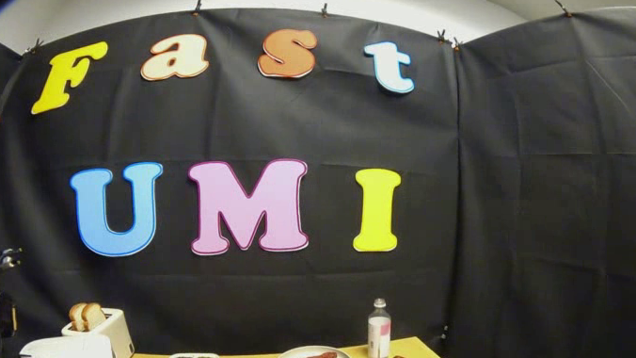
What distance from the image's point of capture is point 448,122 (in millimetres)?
1190

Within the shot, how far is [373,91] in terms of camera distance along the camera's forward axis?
43.79 inches

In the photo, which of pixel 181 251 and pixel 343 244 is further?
pixel 343 244

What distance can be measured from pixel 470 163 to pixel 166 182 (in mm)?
1119

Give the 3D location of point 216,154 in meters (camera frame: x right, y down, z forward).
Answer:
(-0.310, -0.098, 0.901)

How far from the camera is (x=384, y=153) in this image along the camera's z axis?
1.062 m

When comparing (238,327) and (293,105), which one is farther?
(293,105)

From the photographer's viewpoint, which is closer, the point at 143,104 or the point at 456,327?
the point at 143,104

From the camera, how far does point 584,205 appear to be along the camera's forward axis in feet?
2.205

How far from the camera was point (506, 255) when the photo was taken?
880 mm

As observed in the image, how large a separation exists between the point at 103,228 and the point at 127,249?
4.25 inches

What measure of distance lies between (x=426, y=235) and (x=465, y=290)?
0.964 ft

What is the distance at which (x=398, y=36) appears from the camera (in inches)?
48.71

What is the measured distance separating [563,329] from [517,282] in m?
0.258

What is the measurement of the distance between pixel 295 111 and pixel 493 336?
1.141 metres

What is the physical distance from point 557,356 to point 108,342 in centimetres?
125.1

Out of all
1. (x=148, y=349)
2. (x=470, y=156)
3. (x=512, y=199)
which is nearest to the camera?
(x=148, y=349)

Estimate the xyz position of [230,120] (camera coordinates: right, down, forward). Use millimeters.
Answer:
(-276, -224, 932)

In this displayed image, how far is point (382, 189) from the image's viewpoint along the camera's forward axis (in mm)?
1027

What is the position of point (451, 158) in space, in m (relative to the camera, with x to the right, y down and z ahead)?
(0.532, -0.114, 1.148)

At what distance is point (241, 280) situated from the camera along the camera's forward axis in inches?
33.36

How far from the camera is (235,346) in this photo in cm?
79.3

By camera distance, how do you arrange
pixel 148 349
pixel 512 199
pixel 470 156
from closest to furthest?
pixel 148 349 < pixel 512 199 < pixel 470 156
